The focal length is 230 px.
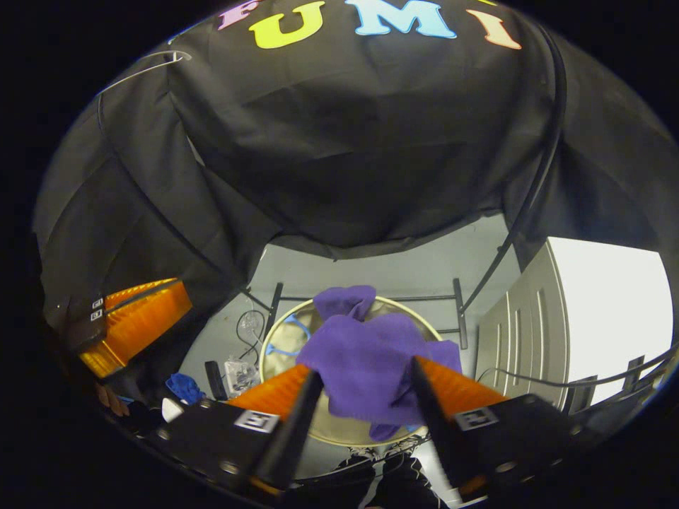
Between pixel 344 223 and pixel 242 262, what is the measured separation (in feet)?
1.78

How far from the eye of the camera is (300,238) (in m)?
1.15

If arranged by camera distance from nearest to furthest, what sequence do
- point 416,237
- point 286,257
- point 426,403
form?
point 426,403 < point 416,237 < point 286,257

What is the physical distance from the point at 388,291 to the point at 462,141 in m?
0.72

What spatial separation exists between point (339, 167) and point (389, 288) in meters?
0.57

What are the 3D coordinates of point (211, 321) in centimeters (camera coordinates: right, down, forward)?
(-63.9, 36.1, 94.8)

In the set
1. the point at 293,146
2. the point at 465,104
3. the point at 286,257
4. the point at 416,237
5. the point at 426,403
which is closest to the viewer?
the point at 426,403

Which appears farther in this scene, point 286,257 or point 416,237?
point 286,257

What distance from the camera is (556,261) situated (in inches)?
10.34

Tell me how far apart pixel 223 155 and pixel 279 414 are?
1095 millimetres

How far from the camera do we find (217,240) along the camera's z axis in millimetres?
969

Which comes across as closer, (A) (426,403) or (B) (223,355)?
(A) (426,403)

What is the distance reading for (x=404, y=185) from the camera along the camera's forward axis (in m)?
0.83

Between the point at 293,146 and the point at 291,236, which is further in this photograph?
the point at 291,236

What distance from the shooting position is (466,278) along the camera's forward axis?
77.3cm

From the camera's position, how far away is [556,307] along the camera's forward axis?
0.24 m

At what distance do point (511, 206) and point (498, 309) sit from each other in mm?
596

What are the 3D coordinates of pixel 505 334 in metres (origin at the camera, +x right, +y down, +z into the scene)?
(0.409, 0.230, 0.423)

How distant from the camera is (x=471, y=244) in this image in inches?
33.49

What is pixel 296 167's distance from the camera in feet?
2.78

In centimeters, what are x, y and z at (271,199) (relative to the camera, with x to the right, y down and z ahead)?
(-32.7, -29.9, 102.2)

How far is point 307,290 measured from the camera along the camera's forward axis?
952mm

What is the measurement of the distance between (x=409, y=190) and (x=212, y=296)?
3.254 feet
